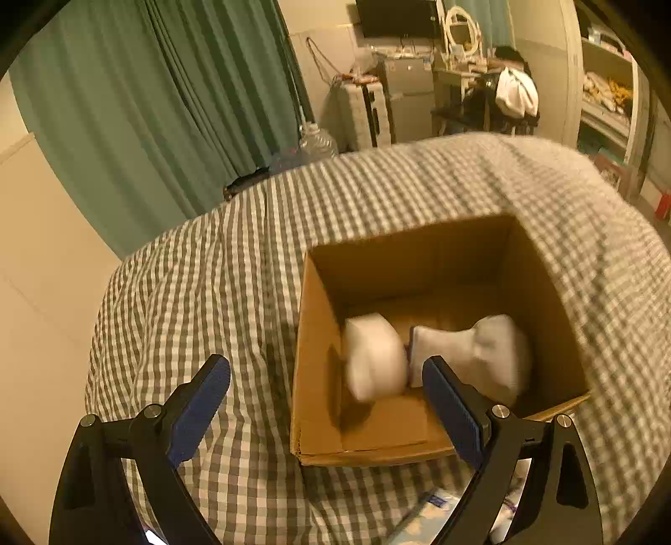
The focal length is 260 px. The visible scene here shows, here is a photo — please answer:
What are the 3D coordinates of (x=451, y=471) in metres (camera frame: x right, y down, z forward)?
(0.108, 0.168, 0.166)

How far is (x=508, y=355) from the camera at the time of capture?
0.17 meters

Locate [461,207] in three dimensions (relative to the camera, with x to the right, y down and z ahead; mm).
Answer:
(190, -110, 324)

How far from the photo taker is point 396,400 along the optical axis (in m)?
0.22

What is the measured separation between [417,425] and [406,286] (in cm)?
14.1

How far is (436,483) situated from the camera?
0.16m

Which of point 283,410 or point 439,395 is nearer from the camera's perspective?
point 439,395

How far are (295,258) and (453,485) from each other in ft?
1.07

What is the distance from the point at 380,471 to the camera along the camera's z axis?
7.33 inches

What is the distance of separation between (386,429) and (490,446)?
0.572 feet

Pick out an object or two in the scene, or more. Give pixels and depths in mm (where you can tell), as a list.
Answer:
- white tape roll [373, 356]: 200 mm
- checked bed [201, 268]

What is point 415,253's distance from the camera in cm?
23.3

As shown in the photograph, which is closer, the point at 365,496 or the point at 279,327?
the point at 365,496

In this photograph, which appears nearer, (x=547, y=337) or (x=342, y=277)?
(x=547, y=337)

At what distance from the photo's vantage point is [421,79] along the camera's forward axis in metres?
1.39

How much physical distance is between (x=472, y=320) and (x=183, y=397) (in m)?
0.25

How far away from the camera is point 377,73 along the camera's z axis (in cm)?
141.6

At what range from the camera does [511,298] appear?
21.9 centimetres
